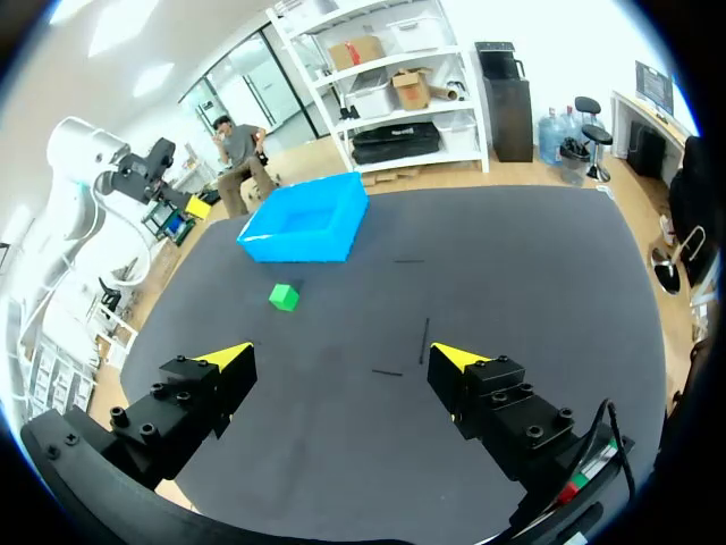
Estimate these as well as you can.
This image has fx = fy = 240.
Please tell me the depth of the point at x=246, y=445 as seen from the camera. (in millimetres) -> 235
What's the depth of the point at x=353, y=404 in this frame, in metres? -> 0.239
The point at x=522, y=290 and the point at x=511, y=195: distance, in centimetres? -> 19.7
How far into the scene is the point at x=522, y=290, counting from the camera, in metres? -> 0.242
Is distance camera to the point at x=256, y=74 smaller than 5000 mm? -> yes
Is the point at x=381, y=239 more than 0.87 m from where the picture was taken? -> no
